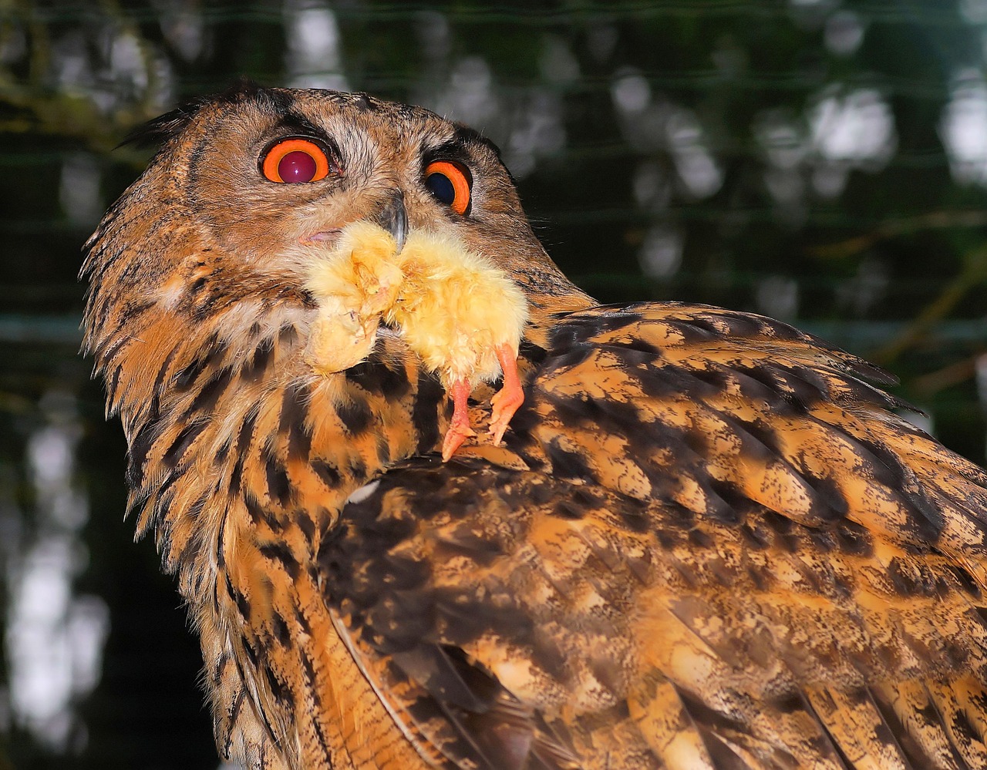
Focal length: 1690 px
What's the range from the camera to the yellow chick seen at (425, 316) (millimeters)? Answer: 565 millimeters
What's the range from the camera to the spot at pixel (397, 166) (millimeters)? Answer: 663 millimeters
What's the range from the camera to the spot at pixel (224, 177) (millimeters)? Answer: 668 millimeters
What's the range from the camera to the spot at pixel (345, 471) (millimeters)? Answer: 550 millimeters
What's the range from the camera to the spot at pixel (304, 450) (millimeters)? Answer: 557 millimeters
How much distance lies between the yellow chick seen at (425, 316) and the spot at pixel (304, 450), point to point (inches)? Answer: 2.4 inches
